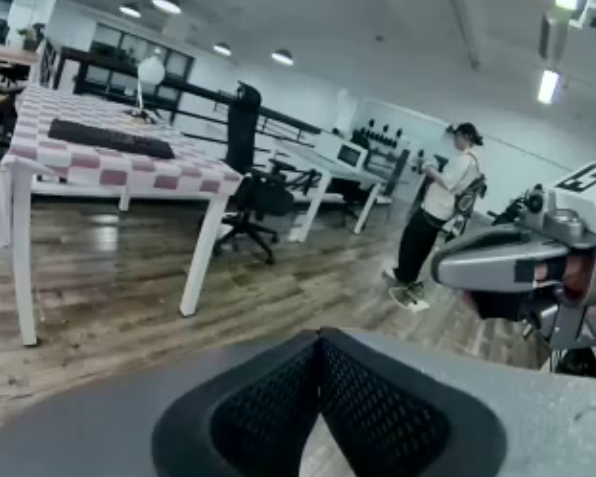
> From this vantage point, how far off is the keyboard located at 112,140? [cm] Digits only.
90
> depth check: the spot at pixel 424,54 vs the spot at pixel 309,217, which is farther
spot at pixel 424,54
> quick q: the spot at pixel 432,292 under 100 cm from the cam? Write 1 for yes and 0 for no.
0
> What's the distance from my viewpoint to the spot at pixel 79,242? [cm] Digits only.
161
